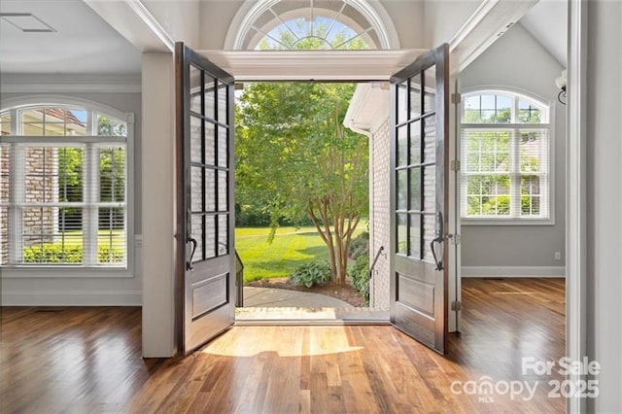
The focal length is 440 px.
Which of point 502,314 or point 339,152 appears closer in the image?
point 502,314

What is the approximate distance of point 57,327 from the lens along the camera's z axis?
14.5 feet

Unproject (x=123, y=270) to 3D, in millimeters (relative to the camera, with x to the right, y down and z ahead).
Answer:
(-2317, 789, 5449)

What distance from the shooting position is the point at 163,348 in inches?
137

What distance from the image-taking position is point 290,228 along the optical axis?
426 inches

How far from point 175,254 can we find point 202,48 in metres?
2.04

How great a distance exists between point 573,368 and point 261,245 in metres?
9.25

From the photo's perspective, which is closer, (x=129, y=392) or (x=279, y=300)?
(x=129, y=392)

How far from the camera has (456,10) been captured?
3463mm

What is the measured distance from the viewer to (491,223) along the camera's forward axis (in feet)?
23.8

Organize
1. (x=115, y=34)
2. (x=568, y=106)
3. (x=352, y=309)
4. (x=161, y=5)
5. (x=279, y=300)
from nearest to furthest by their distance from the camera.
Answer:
(x=568, y=106) < (x=161, y=5) < (x=115, y=34) < (x=352, y=309) < (x=279, y=300)

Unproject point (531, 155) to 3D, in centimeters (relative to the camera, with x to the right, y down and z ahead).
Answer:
(367, -85, 733)

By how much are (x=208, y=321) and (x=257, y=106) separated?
6.28 meters

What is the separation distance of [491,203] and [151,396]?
623 centimetres

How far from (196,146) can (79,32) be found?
1692 millimetres

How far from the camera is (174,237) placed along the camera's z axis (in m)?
3.50

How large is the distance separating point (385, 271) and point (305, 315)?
2.26 metres

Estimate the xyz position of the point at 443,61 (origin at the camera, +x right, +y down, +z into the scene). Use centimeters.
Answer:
(104, -114, 346)

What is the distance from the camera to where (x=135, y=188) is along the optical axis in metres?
5.41

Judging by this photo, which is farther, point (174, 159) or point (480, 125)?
point (480, 125)

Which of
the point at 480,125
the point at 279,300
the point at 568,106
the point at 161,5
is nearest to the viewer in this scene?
the point at 568,106

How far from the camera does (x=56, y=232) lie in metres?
5.56

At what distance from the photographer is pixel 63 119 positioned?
554cm
